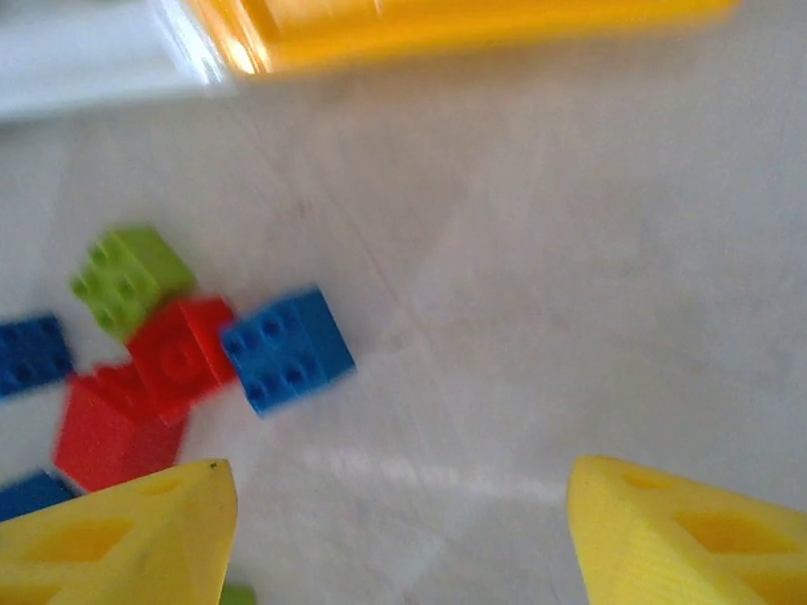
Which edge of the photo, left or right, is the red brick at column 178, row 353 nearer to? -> left
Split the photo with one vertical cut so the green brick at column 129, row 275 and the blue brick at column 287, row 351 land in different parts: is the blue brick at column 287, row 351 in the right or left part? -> right
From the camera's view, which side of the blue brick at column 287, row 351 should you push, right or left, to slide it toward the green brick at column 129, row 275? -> right
